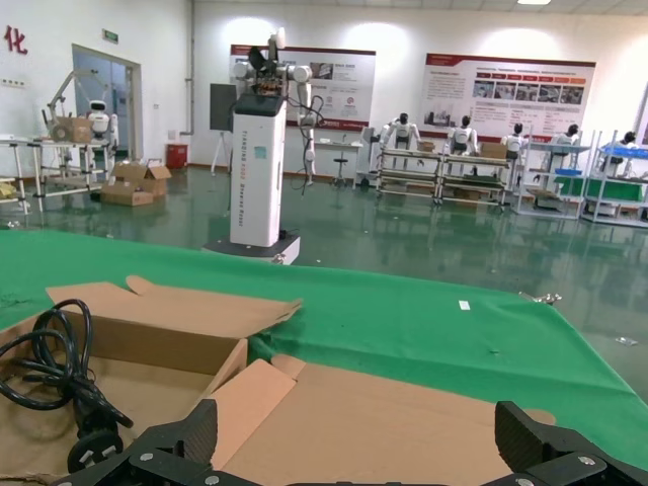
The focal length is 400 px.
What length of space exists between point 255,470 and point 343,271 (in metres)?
0.514

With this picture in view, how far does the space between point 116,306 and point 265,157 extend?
203.7cm

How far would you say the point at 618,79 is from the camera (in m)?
5.976

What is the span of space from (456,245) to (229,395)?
152.67 inches

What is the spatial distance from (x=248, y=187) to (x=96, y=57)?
4.554m

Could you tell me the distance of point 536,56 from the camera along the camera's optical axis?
6076 millimetres

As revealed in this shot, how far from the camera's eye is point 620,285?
3.239 meters

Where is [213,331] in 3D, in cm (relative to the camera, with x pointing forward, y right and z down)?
(46.0, -13.1, 10.0)

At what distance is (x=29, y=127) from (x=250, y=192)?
3836mm

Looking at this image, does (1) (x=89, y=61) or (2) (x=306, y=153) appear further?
(1) (x=89, y=61)

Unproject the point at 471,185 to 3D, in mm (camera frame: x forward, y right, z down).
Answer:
(6007, 2201, -904)

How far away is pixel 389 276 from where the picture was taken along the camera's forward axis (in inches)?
31.47

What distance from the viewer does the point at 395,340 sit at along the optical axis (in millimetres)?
560

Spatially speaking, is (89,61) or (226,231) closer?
(226,231)

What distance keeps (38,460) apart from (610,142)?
705.6 centimetres

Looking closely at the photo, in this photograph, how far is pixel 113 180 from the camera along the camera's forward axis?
4.916 metres

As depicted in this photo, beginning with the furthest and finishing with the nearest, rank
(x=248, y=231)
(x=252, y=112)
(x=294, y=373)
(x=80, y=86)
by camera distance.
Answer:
(x=80, y=86) > (x=248, y=231) > (x=252, y=112) > (x=294, y=373)

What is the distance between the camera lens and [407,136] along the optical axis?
20.555ft

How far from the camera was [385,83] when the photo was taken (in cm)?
647.2

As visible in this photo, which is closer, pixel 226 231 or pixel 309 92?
pixel 309 92

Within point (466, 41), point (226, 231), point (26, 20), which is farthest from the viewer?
point (466, 41)

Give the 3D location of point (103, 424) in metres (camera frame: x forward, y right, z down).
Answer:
(0.341, -0.193, 0.156)

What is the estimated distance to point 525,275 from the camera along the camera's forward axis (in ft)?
10.799
